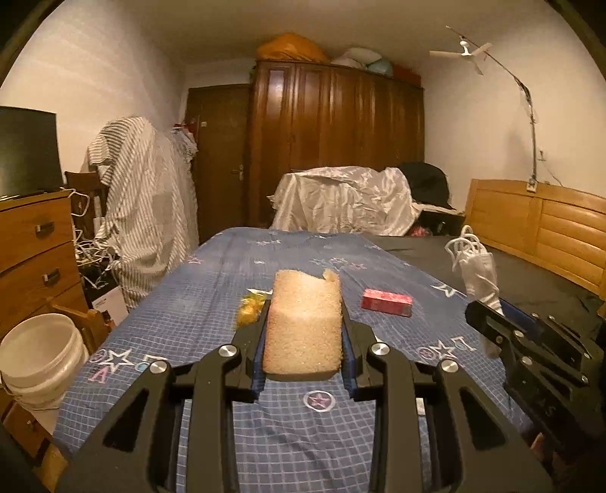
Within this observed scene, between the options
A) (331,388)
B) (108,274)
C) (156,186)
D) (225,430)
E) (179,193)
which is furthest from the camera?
(179,193)

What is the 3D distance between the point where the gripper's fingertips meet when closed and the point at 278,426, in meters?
0.20

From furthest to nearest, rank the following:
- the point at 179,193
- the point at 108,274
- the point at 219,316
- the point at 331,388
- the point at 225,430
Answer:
the point at 179,193, the point at 108,274, the point at 219,316, the point at 331,388, the point at 225,430

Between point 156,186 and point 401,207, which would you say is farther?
point 401,207

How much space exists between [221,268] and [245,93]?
93.20 inches

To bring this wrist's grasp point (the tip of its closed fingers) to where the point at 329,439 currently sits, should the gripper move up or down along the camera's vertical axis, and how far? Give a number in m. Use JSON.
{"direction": "down", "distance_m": 0.180}

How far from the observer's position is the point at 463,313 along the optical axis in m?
0.49

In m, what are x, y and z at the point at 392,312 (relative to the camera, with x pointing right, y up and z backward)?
(0.210, -0.143, -0.517)

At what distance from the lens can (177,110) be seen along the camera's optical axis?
6.568ft

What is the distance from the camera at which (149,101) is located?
1.40 meters

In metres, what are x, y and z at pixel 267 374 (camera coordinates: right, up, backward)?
(-0.015, -0.047, -0.081)

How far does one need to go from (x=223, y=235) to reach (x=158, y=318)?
0.78 metres

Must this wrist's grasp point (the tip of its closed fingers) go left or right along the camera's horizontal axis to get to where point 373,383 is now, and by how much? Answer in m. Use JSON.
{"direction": "right", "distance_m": 0.023}

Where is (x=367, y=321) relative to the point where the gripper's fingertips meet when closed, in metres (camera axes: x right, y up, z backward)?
(0.135, -0.115, -0.347)

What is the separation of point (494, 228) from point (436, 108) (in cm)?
146.2

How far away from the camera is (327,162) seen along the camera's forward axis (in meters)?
2.04

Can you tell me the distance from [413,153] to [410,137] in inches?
7.02

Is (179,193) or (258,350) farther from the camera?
(179,193)

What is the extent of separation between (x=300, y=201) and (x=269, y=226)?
1.925 ft

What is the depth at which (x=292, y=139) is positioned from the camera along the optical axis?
1953 mm

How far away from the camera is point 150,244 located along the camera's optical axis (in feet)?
3.68

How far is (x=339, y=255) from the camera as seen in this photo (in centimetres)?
96.3

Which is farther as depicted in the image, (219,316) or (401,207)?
(401,207)

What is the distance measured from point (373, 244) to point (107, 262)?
134.2cm

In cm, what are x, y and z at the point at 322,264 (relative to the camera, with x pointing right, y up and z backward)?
(6.1, -4.1, -83.8)

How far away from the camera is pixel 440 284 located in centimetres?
69.3

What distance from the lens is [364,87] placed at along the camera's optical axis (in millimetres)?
1881
